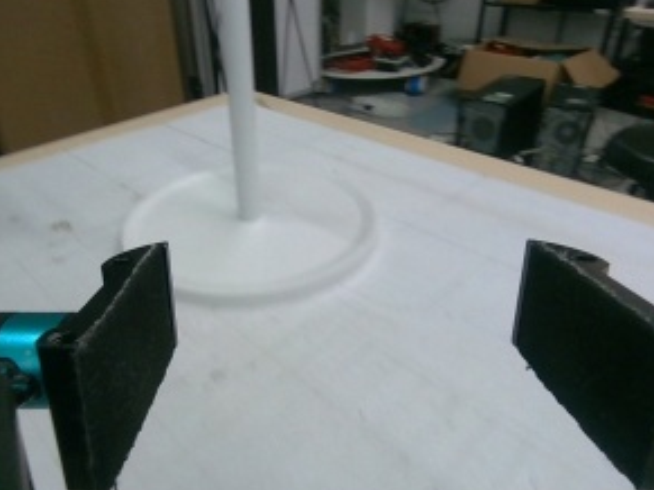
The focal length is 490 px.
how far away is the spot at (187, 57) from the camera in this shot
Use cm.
That's 215.5 centimeters.
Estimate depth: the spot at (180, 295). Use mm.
Approximately 325 millimeters.
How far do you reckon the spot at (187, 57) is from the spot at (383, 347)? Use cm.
Estimated: 216.9 centimeters.
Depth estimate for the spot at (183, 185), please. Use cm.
It's 45.1 centimeters away.
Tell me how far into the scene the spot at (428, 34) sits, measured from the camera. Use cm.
That's 336.7 centimeters.
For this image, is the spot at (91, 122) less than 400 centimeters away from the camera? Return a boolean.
true
